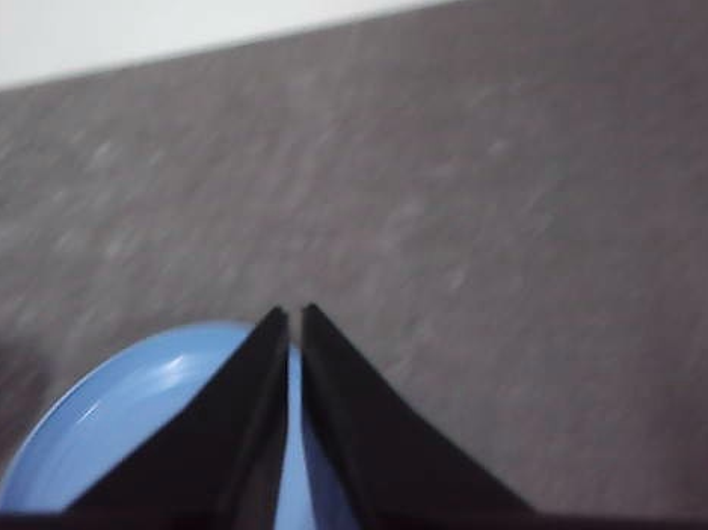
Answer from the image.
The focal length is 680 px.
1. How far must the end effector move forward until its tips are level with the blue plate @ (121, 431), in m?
0.223 m
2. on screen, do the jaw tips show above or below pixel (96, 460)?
above
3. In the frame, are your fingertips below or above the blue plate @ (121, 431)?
above
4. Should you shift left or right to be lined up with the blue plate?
left
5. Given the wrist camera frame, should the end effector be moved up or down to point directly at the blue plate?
down
